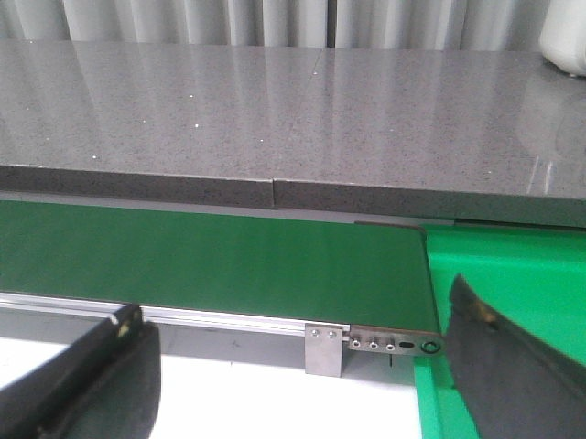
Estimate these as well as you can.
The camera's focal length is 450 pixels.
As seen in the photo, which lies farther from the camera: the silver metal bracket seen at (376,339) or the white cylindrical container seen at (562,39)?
The white cylindrical container

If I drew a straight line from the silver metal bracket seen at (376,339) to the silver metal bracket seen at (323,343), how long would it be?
Approx. 48 mm

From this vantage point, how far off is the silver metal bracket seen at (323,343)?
Approx. 403 mm

